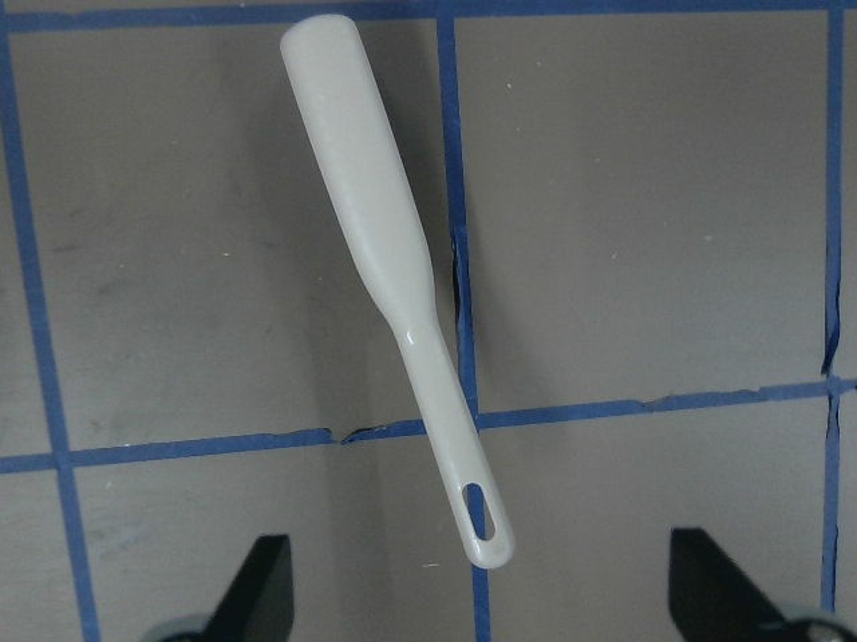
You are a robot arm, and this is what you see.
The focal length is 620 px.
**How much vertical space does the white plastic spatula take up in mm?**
86mm

